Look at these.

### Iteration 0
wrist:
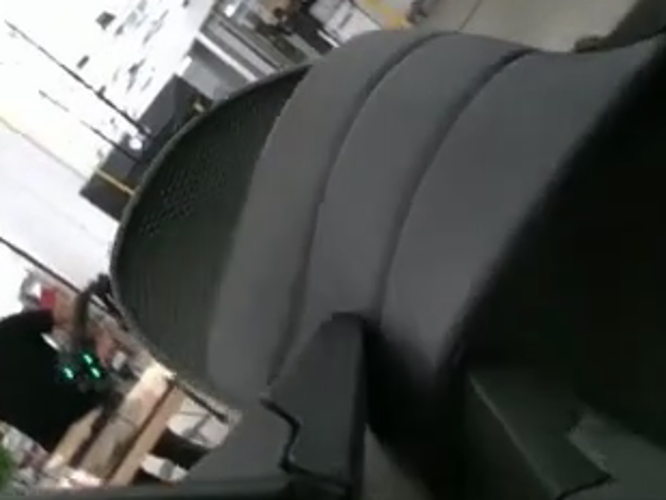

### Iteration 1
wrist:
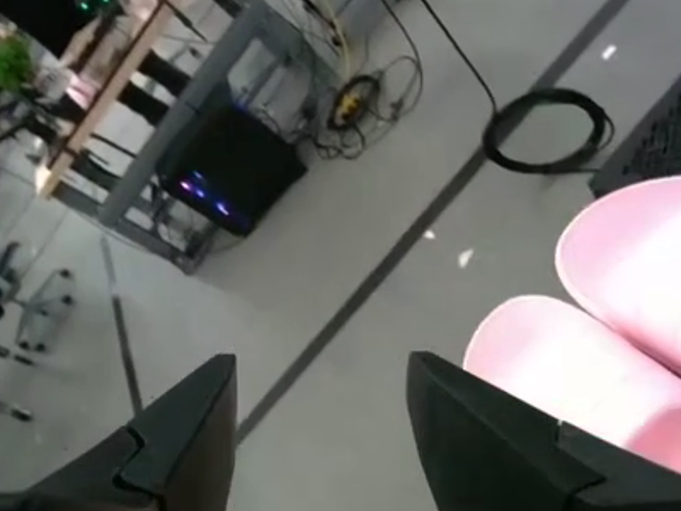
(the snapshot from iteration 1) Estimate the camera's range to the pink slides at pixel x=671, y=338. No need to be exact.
251 mm.

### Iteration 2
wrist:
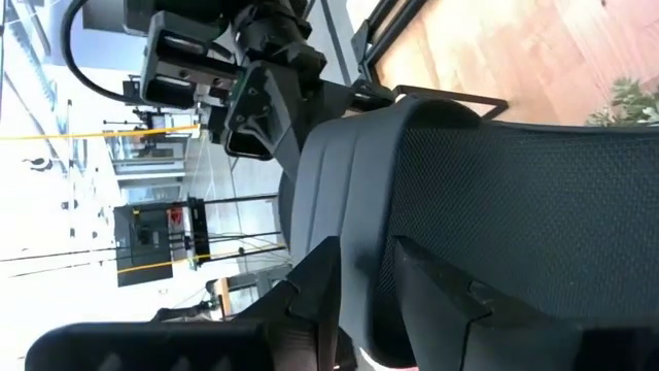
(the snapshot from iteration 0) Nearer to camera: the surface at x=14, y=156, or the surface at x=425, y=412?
The surface at x=425, y=412.
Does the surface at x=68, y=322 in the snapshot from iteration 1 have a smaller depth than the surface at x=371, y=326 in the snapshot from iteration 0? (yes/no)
No.
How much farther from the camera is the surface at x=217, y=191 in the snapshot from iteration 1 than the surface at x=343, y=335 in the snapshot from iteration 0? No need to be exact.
2295 mm.
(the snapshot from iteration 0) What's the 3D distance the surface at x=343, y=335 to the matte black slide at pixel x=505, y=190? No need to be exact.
29 mm.
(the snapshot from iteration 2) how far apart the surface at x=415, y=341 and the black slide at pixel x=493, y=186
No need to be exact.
53 mm.
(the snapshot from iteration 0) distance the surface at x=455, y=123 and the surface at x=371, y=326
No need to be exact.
32 mm.
